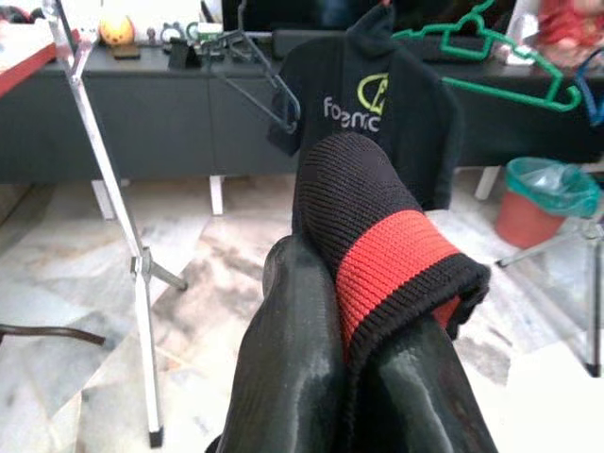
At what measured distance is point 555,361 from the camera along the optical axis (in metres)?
1.021

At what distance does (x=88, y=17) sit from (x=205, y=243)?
818 millimetres

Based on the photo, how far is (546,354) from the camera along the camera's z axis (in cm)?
103.9

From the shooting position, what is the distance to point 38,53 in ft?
1.880

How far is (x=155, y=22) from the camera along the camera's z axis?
133.1 cm

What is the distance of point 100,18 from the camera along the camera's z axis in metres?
1.239

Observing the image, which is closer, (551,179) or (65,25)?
(65,25)

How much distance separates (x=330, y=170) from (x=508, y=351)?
1150 mm

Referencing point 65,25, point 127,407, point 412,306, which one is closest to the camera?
point 412,306

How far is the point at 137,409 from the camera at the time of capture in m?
0.862

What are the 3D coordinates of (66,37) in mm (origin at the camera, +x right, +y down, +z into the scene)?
(-350, -280, 560)

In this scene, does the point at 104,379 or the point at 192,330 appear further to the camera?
the point at 192,330

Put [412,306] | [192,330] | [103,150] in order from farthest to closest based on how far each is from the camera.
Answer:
1. [192,330]
2. [103,150]
3. [412,306]

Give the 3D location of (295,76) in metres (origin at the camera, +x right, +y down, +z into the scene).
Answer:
(-0.019, -0.297, 0.756)

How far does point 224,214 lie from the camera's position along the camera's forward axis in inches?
58.95

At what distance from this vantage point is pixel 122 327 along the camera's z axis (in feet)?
3.403

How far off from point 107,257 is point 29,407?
1.667ft

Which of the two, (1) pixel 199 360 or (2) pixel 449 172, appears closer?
(2) pixel 449 172

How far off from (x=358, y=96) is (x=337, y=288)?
653 mm

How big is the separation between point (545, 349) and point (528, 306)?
0.162m

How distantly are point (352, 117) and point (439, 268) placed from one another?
0.666 meters

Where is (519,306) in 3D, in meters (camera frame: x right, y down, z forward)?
(0.657, 0.240, 1.179)

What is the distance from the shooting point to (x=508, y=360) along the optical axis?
3.330 feet
